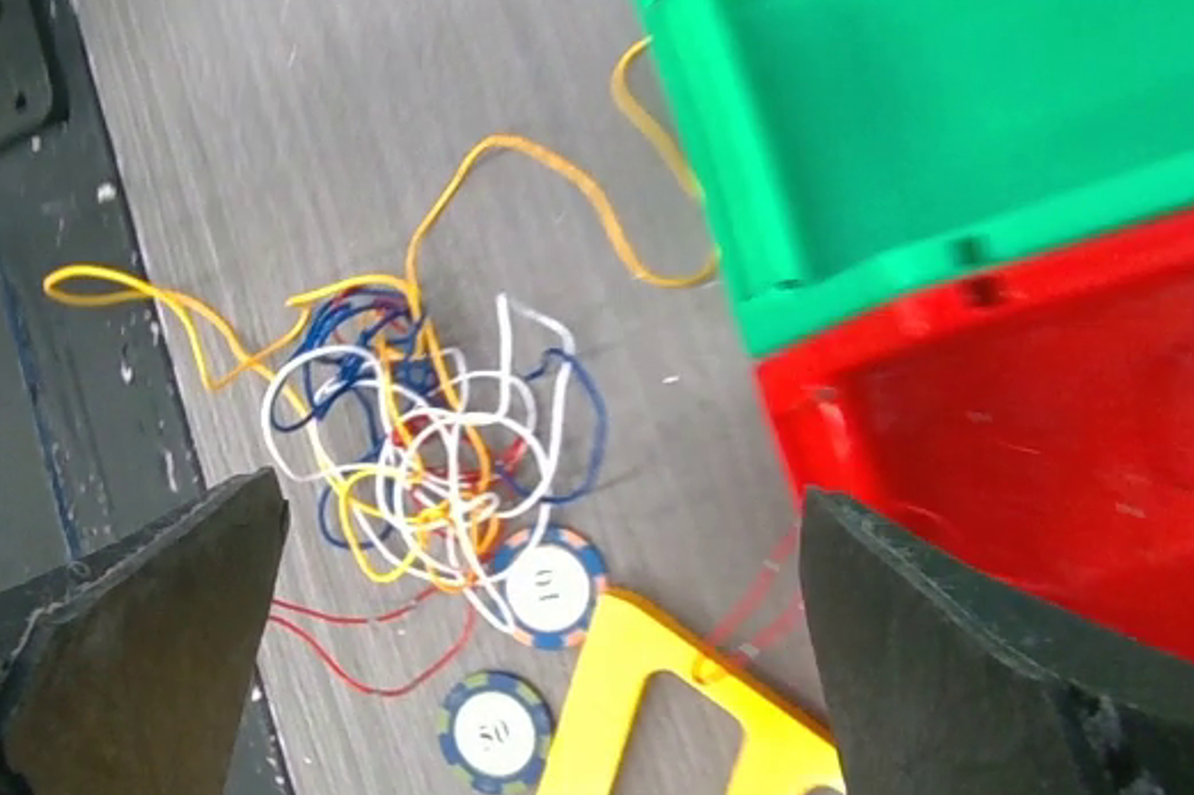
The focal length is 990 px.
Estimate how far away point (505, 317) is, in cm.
33.0
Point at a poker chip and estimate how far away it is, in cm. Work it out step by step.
Location: (491, 731)
Endpoints: (495, 672), (495, 793)
Apparent size = 793 − 672 = 121 px
Actual size ≈ 4.0 cm
Depth = focal length × actual size ÷ apparent size = 990 × 4.0 ÷ 121 = 32.7 cm
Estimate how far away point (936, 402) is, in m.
0.29
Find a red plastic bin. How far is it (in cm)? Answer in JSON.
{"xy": [1181, 418], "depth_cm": 27.0}
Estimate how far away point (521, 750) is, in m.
0.32
